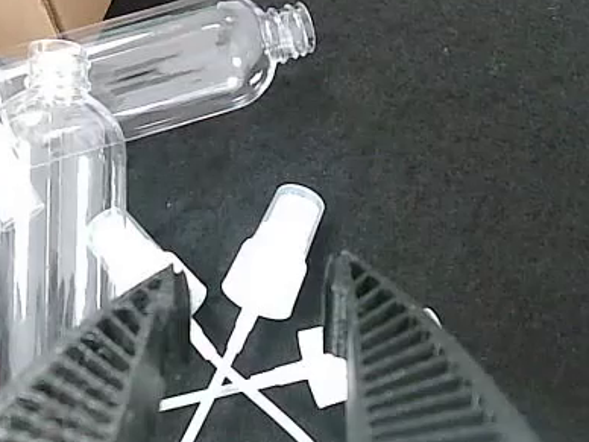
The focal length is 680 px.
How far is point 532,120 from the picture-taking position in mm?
257

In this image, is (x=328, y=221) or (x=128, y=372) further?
(x=328, y=221)

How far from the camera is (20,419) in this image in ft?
0.30

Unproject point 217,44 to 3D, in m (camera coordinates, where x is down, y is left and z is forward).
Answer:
(-0.057, 0.025, 0.219)

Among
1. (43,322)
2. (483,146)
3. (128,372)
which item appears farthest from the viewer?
(483,146)

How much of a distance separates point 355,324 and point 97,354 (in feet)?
0.14

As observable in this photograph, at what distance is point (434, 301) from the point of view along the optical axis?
22.8 centimetres

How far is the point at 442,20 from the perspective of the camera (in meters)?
0.28

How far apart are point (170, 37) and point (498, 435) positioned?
0.17m

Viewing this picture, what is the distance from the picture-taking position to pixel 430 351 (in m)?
0.11

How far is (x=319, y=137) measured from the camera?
0.25m

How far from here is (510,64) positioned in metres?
0.27

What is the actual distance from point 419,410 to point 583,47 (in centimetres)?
21.9

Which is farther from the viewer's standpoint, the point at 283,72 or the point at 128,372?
the point at 283,72

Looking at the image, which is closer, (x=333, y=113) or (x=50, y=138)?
(x=50, y=138)

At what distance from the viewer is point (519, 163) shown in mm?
250

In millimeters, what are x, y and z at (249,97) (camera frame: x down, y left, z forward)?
(-42, 15, 231)

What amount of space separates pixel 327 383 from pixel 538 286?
0.255 ft

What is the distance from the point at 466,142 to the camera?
25.3 cm

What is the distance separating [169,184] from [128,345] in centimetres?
13.9

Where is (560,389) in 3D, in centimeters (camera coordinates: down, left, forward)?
(5.2, -8.2, 21.8)

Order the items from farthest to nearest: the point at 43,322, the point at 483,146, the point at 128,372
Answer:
the point at 483,146 > the point at 43,322 > the point at 128,372

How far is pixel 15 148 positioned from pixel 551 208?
0.18 meters
